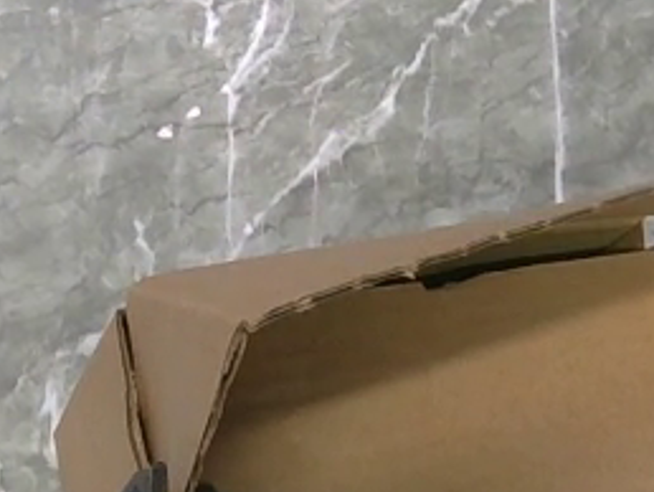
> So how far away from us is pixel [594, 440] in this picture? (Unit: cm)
Around 17.3 centimetres
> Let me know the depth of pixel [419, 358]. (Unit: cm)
Around 16.8 centimetres
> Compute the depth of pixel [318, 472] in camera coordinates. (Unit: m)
Around 0.156 metres
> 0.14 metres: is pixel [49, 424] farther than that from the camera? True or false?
True
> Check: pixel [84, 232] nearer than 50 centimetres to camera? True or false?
True
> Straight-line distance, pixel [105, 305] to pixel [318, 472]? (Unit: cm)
Around 12.0 centimetres
